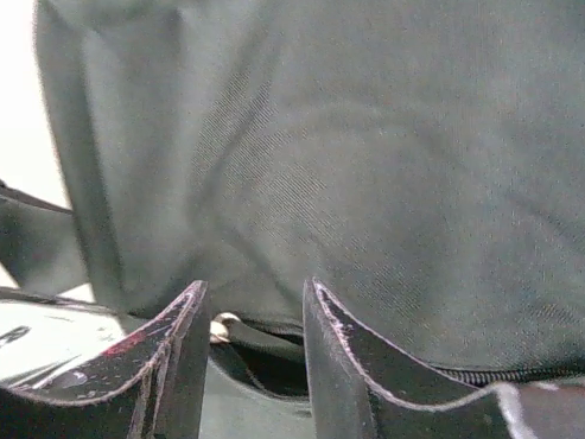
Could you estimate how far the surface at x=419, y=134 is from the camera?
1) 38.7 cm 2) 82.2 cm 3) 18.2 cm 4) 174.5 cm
3
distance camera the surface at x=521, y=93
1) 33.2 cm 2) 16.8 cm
2
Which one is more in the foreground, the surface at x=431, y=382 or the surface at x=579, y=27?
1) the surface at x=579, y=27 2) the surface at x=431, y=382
2
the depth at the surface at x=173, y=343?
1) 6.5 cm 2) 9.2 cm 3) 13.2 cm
2
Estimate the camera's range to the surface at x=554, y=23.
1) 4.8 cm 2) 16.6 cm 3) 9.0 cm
2
